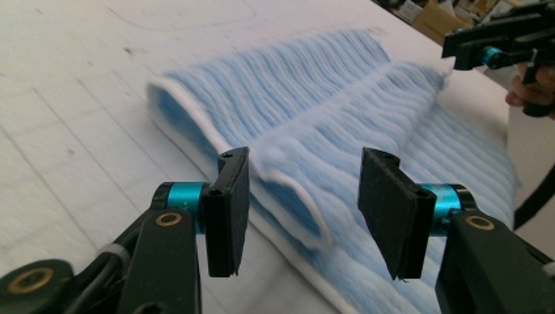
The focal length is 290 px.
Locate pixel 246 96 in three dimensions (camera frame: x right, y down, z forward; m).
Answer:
(-0.020, -0.039, 0.181)

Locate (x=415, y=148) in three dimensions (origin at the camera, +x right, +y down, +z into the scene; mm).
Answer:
(111, -7, 228)

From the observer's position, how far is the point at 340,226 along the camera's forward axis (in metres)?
0.128

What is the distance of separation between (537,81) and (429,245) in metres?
0.224

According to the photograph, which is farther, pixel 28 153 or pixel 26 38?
pixel 26 38

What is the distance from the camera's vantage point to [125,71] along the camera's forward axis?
0.169 metres

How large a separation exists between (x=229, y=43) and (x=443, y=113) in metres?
0.219

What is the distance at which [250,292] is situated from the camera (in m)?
0.113

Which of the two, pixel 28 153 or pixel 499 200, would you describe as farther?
pixel 499 200

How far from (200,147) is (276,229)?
0.187 ft

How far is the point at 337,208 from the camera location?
0.131 meters

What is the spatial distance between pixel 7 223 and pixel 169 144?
0.223 feet

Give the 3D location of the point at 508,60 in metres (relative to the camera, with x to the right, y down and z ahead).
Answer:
(0.199, -0.083, 0.242)

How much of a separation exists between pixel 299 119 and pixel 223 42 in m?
0.102

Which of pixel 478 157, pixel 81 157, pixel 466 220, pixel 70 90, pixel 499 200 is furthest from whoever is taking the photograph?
pixel 478 157

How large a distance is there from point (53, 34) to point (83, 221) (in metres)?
0.129

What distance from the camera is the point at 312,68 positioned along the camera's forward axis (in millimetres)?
232

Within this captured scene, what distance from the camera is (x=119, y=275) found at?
6.2 cm

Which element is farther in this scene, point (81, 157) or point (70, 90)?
point (70, 90)

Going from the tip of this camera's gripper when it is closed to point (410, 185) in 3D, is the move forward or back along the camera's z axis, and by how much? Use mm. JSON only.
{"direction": "back", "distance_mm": 38}

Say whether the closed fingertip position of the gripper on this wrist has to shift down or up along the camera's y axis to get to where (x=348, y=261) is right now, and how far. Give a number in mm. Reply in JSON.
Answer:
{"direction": "down", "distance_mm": 41}

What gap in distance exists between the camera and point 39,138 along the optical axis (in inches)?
4.84

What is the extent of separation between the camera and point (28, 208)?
0.340 ft

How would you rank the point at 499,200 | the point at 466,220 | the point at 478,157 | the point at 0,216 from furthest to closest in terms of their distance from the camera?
the point at 478,157, the point at 499,200, the point at 0,216, the point at 466,220

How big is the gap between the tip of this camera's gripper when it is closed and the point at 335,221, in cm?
3.0

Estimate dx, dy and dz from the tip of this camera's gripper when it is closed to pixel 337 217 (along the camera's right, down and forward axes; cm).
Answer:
(1.7, 2.0, 1.4)

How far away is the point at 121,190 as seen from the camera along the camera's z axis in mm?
121
